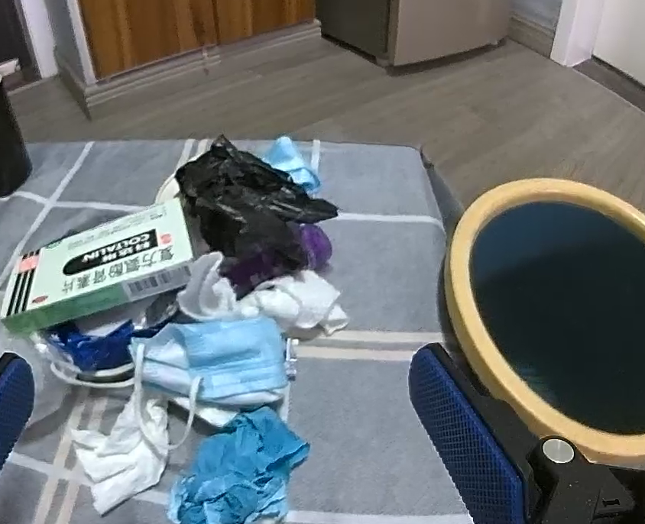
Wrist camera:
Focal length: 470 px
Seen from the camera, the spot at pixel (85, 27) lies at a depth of 76.4 centimetres.
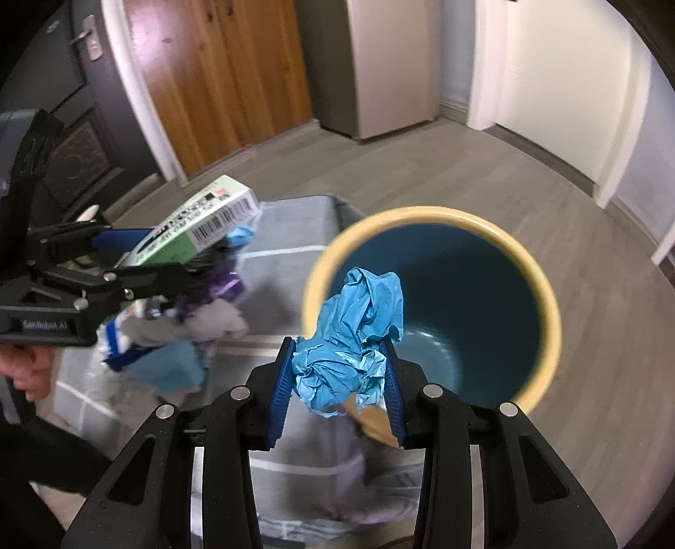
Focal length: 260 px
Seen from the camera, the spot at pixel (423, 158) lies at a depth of 84.7 centimetres.
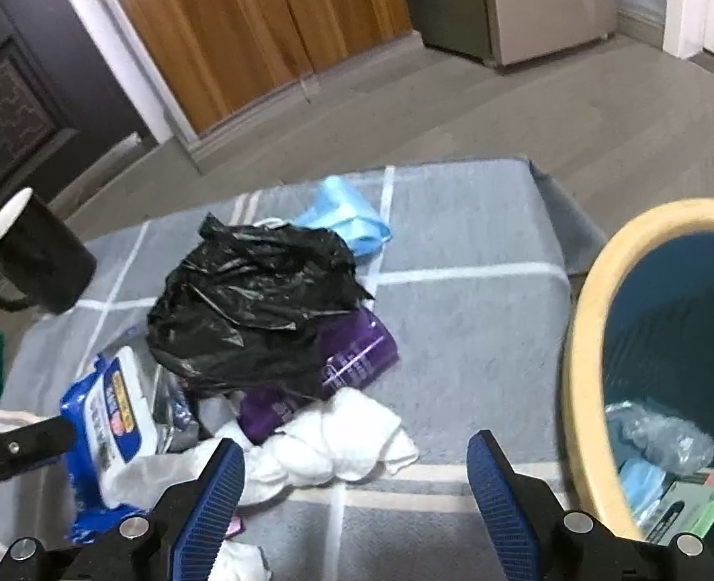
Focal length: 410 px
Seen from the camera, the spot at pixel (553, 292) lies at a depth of 21.7 centimetres.
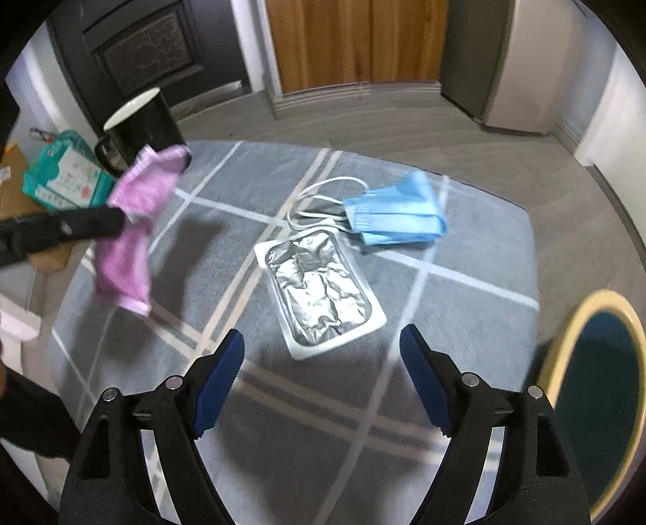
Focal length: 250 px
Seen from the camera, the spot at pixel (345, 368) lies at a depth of 15.2 centimetres.
